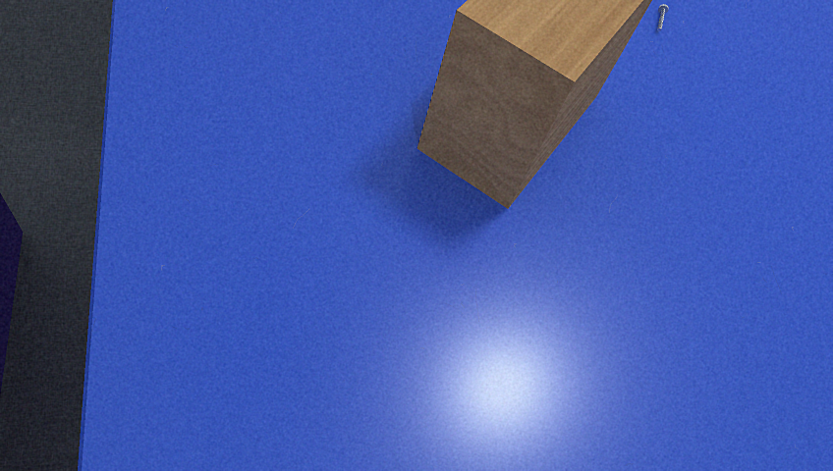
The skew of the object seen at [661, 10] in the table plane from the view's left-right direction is 71 deg.
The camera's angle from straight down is 34 deg.
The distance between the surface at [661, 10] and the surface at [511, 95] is 0.240 meters.
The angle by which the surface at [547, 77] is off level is 90 deg.
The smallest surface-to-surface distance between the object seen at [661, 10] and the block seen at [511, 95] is 0.090 meters.
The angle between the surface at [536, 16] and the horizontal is 0 deg.
